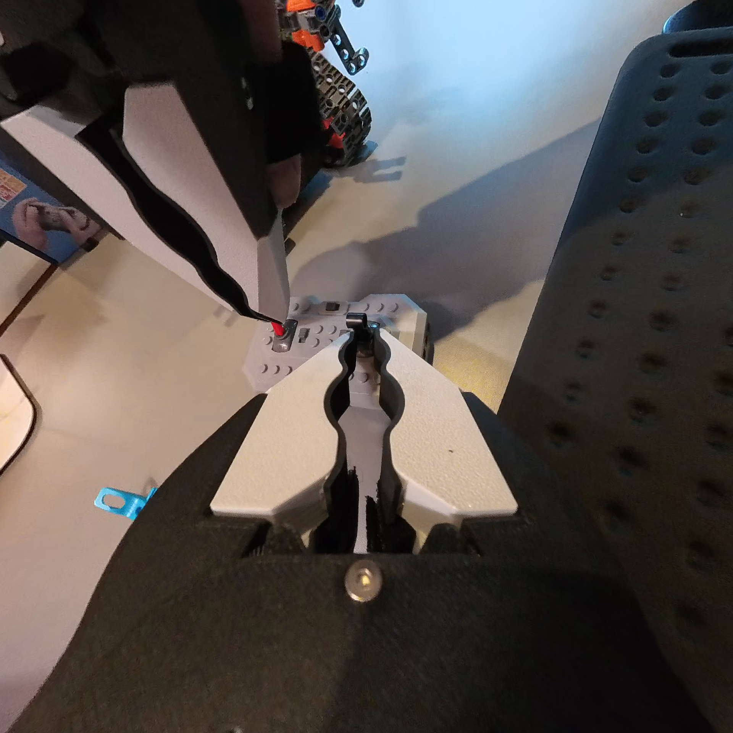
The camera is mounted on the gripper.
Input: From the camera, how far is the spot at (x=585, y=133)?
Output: 21.1cm
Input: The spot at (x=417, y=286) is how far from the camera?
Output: 20.4cm
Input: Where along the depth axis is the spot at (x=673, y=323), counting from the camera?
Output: 13.3cm
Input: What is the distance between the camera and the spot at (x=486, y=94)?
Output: 25.5cm
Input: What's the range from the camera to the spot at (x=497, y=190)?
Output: 21.5cm
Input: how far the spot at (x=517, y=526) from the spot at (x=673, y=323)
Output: 13.6cm
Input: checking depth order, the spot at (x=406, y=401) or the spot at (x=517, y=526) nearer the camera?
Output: the spot at (x=517, y=526)
